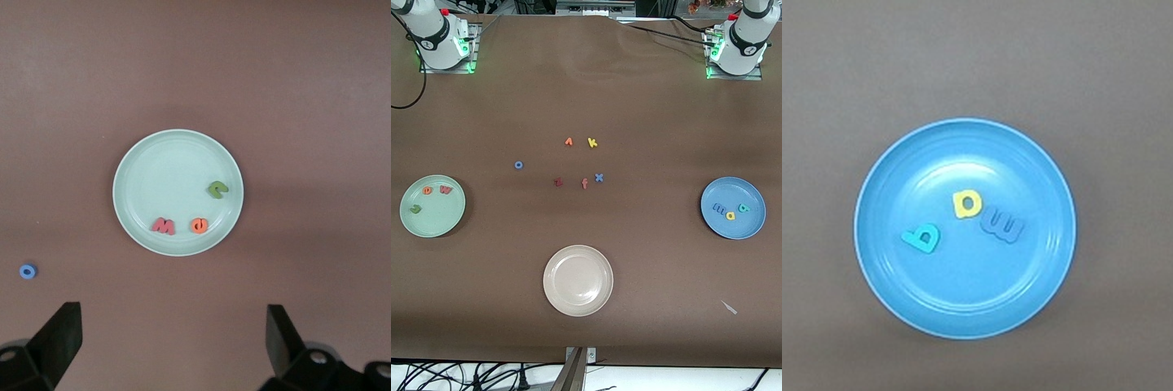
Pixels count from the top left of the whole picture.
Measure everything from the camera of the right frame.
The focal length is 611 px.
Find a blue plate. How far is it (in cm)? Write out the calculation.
Location: (968, 305)
Endpoints: (853, 228), (1076, 228)
Size in the image = 1076 − 853 = 223 px
Physical size ≈ 19.8 cm
Distance = focal length × physical size / size in the image = 611 × 19.8 / 223 = 54.3 cm
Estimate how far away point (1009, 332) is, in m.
0.580
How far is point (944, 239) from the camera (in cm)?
56.2
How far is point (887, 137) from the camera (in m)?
0.556
